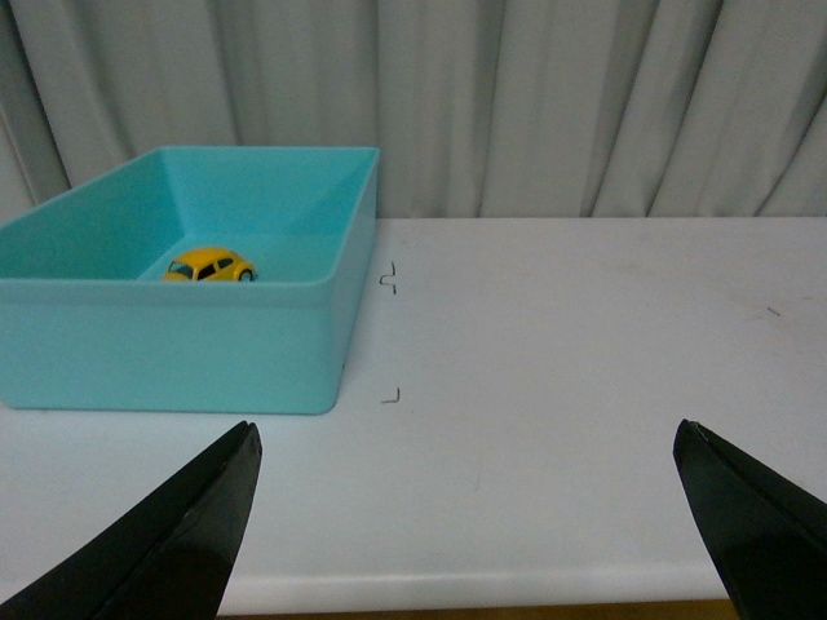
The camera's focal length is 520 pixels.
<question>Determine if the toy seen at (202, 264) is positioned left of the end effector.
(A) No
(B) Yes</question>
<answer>B</answer>
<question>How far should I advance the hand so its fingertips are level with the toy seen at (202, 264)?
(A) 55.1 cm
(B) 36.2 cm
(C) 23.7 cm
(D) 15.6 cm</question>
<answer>B</answer>
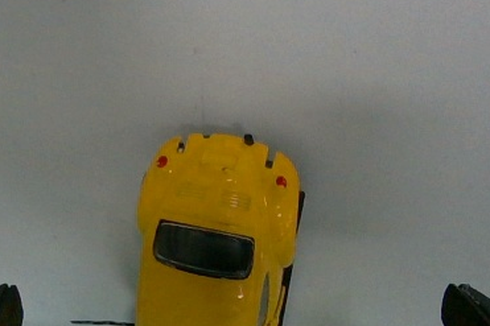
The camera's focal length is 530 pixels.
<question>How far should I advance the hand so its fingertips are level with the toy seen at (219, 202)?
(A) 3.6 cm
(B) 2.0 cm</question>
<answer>A</answer>
